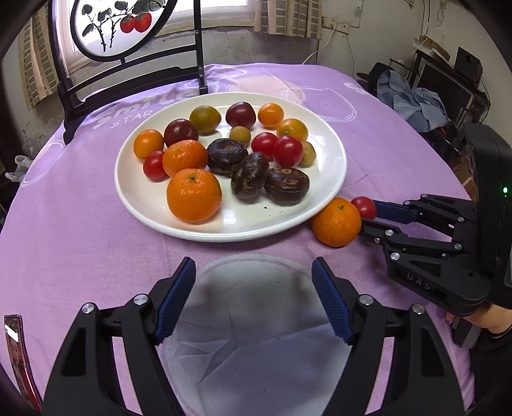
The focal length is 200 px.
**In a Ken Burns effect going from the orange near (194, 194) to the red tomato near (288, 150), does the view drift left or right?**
Right

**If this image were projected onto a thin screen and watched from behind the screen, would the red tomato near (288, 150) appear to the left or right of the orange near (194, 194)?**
Left

